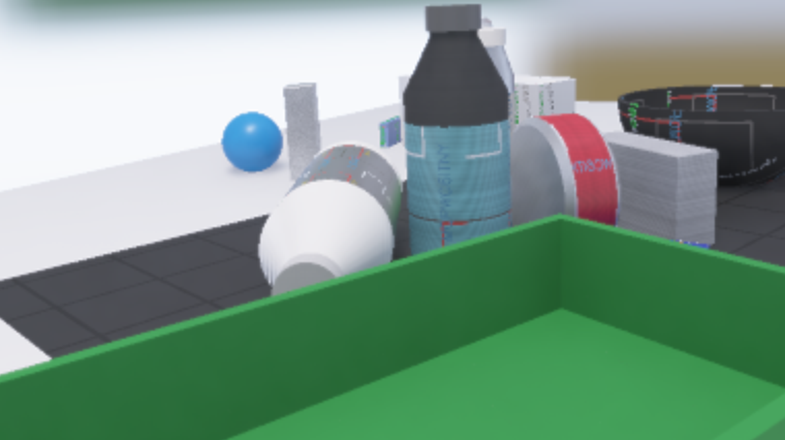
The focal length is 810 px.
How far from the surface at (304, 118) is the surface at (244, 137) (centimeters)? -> 7
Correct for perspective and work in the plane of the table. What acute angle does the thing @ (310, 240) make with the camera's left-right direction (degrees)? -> 87
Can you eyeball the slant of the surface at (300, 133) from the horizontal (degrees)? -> 90
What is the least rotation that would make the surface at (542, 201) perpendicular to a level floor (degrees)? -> 0
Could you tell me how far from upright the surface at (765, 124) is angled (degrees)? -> 6
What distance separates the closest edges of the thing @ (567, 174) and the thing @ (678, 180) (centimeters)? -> 4
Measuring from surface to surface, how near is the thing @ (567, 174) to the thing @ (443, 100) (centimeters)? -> 2
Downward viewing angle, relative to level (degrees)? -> 15
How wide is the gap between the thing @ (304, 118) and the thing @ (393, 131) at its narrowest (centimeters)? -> 12
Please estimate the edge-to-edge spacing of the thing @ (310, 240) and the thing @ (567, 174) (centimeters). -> 6
